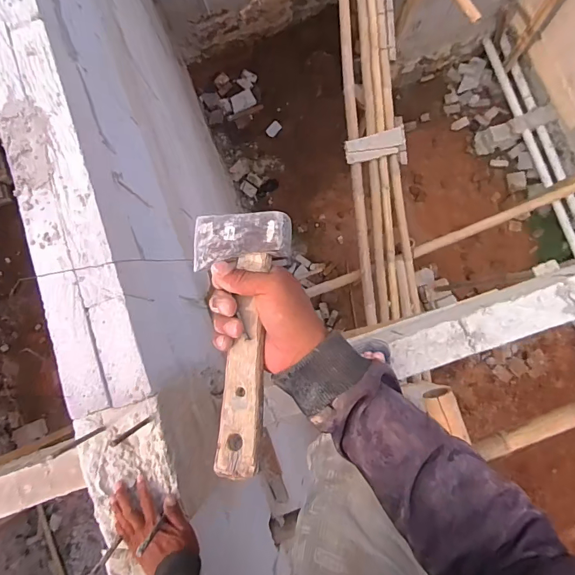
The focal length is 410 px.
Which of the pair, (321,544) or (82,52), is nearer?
(321,544)

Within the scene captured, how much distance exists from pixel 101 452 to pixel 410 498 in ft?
1.785

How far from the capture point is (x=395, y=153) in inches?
98.60

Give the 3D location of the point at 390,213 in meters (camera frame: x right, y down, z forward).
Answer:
(0.624, -0.453, 2.539)

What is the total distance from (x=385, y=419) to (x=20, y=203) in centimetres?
78.2

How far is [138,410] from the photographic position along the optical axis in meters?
0.663

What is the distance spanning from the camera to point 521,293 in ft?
3.270

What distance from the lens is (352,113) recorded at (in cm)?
256.7

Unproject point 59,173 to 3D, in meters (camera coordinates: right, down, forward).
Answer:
(-0.428, -0.213, 0.744)

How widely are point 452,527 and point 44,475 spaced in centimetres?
111.3

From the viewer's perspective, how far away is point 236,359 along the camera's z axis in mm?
353

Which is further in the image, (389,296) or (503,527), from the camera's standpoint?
(389,296)

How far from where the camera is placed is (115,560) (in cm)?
62.9

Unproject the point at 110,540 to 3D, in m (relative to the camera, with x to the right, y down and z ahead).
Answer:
(-0.294, 0.420, 0.645)

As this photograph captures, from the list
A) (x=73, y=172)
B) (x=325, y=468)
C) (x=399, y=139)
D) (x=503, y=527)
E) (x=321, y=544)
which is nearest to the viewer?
(x=503, y=527)

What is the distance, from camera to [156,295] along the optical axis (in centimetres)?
80.8

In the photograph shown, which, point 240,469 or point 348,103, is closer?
point 240,469

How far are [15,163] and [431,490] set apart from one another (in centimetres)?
86.4

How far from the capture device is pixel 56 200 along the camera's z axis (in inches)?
29.10

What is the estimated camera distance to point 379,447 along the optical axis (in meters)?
0.322

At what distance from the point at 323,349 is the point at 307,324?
0.024 meters

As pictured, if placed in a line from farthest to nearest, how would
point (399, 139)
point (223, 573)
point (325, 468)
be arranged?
point (399, 139) → point (223, 573) → point (325, 468)

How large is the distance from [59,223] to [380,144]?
215.6 centimetres
